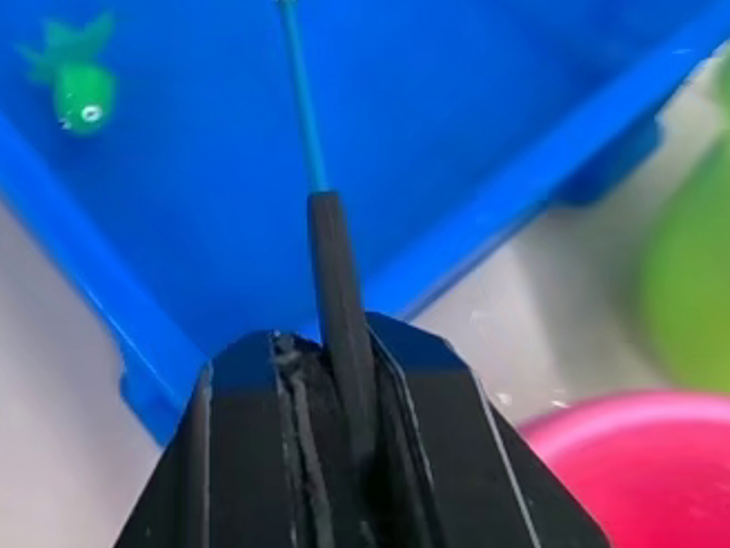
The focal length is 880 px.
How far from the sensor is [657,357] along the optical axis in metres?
0.278

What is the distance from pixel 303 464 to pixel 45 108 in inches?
8.77

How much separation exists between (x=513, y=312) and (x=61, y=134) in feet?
0.483

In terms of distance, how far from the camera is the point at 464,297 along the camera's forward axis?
26.8 cm

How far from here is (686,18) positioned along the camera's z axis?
0.275 m

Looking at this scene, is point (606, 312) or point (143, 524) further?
point (606, 312)

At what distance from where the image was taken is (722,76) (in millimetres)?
224

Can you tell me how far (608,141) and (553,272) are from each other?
0.070 meters

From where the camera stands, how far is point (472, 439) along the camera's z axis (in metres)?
0.068

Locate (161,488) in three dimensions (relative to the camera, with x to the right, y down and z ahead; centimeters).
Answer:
(-1.5, 1.6, 6.5)

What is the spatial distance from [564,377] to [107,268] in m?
0.149

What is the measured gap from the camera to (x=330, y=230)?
0.322 ft

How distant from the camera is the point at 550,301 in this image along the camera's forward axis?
27.6 centimetres

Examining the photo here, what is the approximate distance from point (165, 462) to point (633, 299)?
0.785ft

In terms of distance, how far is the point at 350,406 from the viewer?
0.075m

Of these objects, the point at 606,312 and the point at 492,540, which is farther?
the point at 606,312

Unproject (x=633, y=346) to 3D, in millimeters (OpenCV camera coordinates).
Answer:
(82, 22, 279)

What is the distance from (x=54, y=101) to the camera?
0.843ft

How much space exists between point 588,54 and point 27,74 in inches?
7.20

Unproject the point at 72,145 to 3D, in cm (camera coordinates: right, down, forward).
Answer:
(-8.8, -3.8, 25.5)
